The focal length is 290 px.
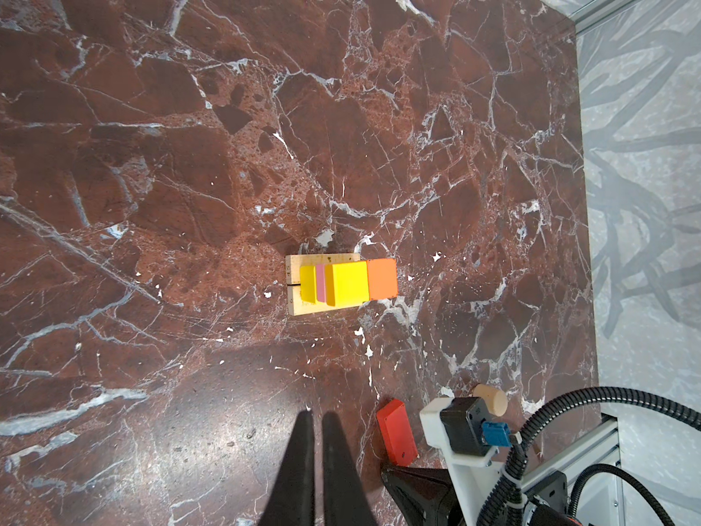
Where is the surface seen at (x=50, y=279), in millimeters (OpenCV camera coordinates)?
(-204, 10, 181)

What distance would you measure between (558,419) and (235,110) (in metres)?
0.637

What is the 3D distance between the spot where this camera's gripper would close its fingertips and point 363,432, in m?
0.251

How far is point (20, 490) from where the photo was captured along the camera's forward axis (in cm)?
17.0

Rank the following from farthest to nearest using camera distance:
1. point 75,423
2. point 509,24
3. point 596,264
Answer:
point 596,264 → point 509,24 → point 75,423

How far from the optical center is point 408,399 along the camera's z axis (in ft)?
1.147

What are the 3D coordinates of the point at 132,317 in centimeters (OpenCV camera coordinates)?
(-16.4, 3.8, 20.6)

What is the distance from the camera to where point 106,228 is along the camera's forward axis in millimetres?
199

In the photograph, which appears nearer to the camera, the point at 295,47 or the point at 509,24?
the point at 295,47

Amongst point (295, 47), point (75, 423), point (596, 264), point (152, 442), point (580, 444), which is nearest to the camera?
point (75, 423)

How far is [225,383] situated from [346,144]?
245mm

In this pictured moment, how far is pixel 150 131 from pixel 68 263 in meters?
0.108

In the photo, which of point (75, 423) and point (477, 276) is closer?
point (75, 423)

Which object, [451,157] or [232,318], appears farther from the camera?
[451,157]

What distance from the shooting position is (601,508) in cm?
58.8

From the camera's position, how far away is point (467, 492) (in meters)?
0.237

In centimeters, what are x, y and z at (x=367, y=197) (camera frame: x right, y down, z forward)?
(1.7, -6.6, 32.6)

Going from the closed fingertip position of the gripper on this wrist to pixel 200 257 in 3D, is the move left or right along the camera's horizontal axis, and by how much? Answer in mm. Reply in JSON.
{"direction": "left", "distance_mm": 115}

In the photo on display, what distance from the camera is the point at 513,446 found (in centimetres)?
22.5

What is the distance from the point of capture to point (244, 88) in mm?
256

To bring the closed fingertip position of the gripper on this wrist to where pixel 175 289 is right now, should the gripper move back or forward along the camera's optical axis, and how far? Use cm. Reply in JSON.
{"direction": "forward", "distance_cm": 12.8}

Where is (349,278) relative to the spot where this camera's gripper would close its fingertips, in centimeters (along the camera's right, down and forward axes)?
(0.8, -4.0, 12.8)

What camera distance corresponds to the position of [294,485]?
0.065 metres

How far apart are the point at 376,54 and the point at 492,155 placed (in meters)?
0.219

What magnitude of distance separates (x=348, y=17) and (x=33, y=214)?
1.095 feet

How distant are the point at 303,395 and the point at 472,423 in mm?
143

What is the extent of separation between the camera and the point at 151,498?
209 millimetres
